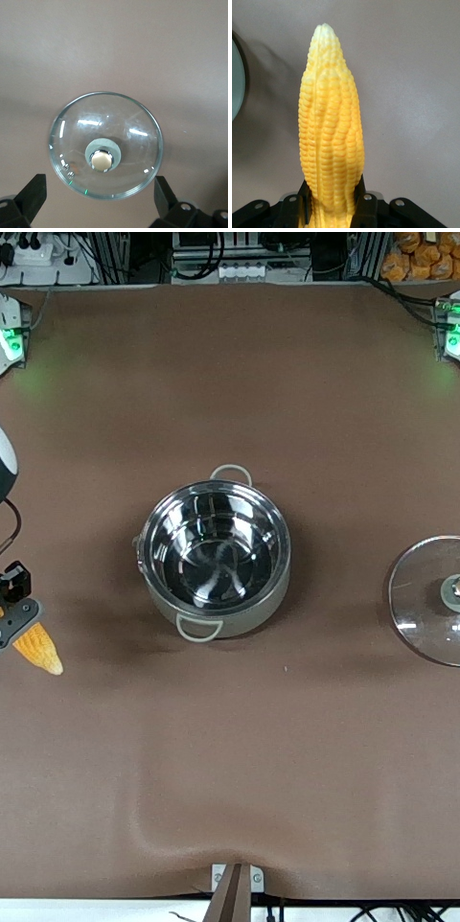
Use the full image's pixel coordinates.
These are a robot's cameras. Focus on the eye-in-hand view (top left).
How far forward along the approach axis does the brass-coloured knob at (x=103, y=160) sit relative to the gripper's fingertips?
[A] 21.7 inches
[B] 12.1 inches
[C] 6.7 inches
[C] 6.7 inches
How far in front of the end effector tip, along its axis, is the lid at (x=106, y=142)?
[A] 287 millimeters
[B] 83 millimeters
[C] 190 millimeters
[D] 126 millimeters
[C] 190 millimeters
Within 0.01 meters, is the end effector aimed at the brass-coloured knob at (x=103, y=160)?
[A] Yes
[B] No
[B] No
